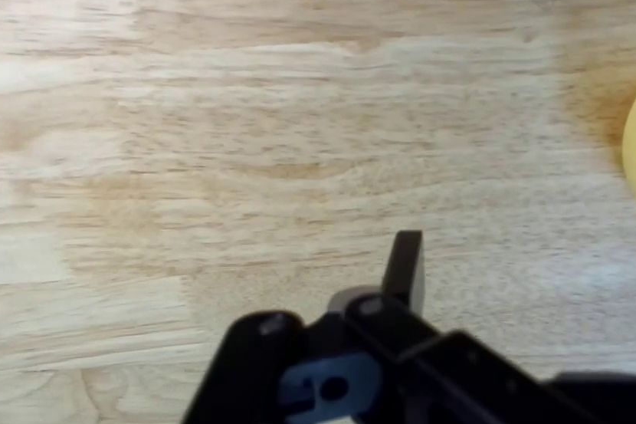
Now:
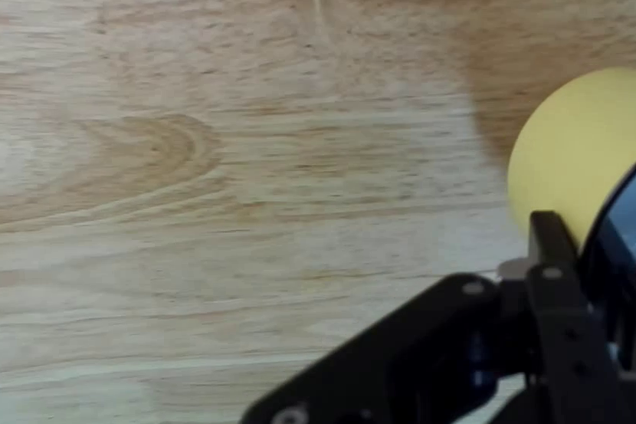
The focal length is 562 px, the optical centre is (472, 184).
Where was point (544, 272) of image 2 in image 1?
on the gripper
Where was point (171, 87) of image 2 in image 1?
hidden
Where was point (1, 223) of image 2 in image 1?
out of view
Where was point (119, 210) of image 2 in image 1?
out of view
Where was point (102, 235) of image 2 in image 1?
out of view
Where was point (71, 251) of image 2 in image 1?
out of view
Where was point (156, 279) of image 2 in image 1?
out of view
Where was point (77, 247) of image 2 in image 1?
out of view
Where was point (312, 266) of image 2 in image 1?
out of view
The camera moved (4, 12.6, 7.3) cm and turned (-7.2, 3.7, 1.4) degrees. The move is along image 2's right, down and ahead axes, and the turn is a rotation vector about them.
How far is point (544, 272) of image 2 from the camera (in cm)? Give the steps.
Match in image 1: it moves with the camera, so can't triangulate
Depth by eye ≈ 12.8 cm
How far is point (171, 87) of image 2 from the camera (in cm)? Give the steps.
Match in image 1: hidden, so can't triangulate
Depth by eye ≈ 23.1 cm
